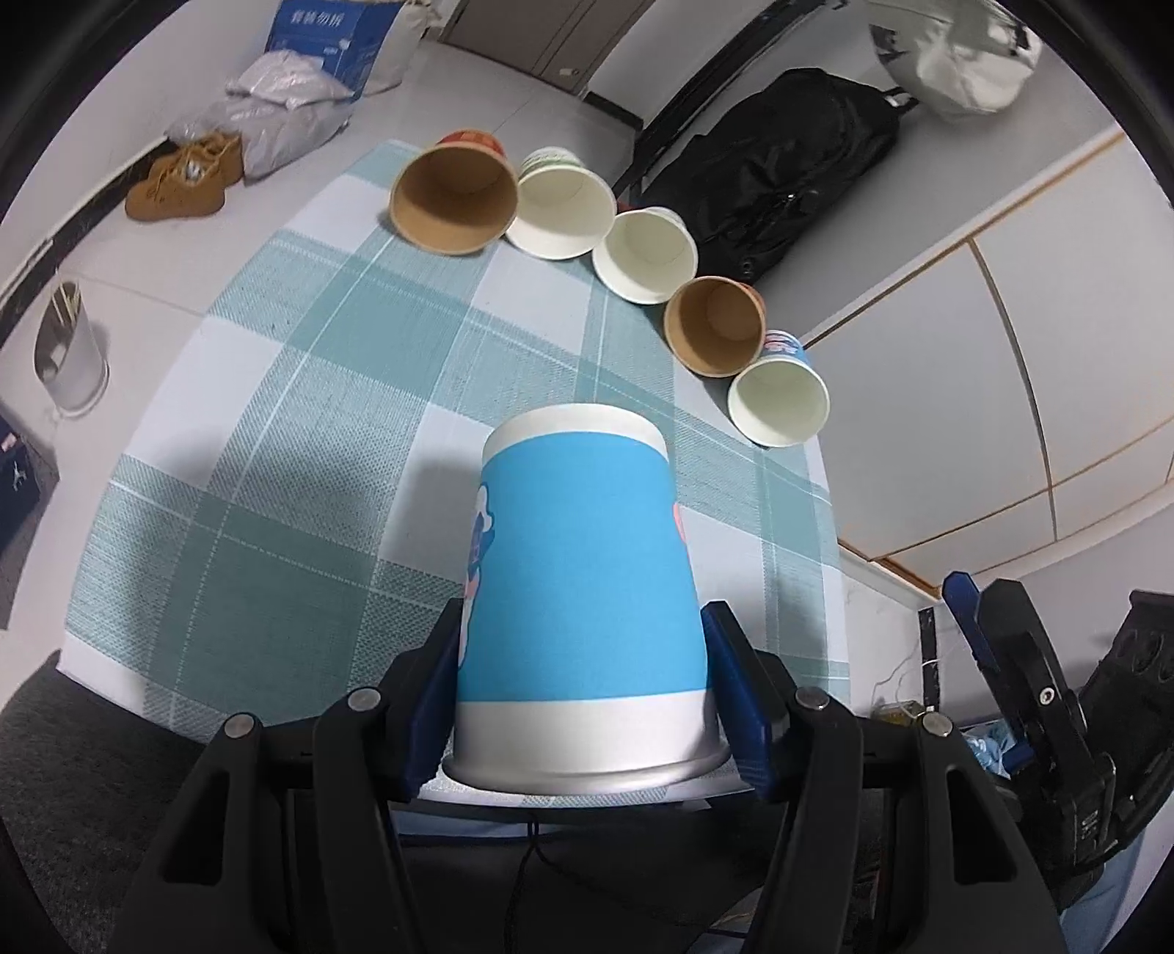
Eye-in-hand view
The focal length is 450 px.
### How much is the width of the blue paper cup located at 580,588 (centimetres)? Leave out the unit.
5.1

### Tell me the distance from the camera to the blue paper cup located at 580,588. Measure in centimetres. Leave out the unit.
8.4

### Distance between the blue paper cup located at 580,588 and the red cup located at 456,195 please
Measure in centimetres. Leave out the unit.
27.1

